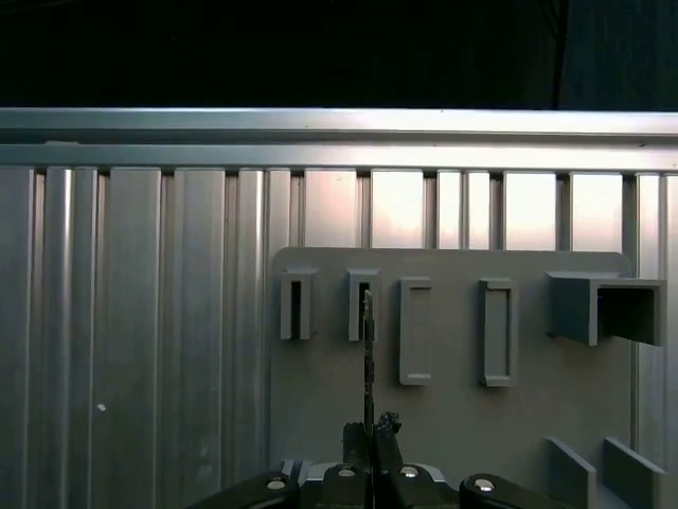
depth of the spot at <621, 494>:
22.3 centimeters.
estimated 3D distance, the spot at <445, 269> to the spot at <527, 90>:
101.6 centimeters.
camera proximity the spot at <586, 348> vs the spot at <648, 32>:
The spot at <586, 348>.
farther target (the spot at <527, 90>, the spot at <101, 325>):
The spot at <527, 90>.
farther object (the spot at <445, 269> | the spot at <87, 99>):
The spot at <87, 99>.
